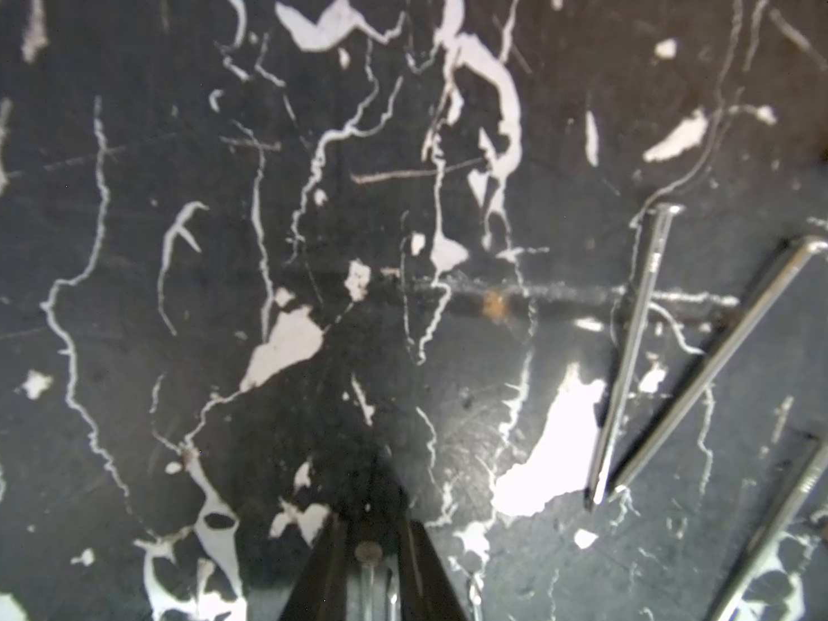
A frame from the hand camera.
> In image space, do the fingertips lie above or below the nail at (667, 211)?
below
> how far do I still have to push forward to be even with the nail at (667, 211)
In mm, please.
26
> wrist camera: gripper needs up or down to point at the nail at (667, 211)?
up
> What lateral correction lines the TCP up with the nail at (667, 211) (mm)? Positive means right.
+67
